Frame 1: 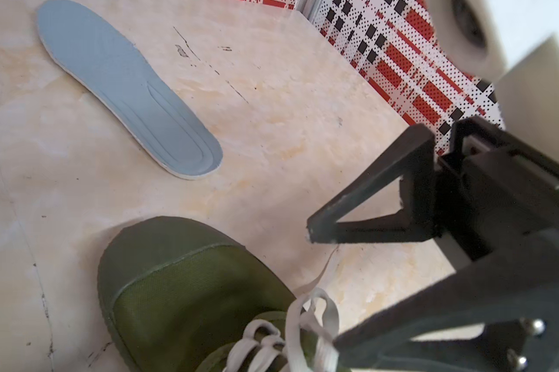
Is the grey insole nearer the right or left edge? Left.
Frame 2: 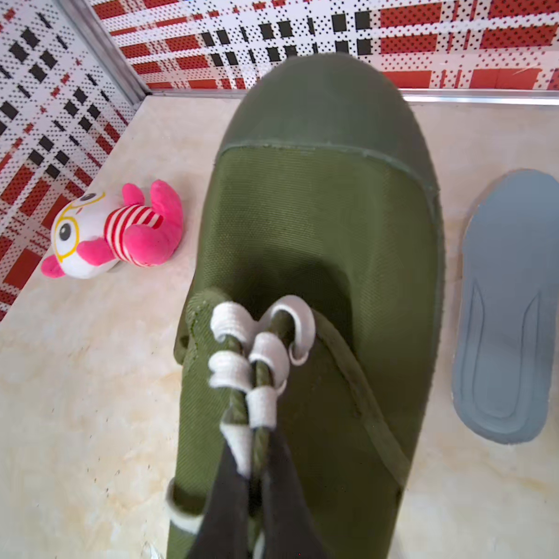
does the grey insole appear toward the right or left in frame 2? Right.
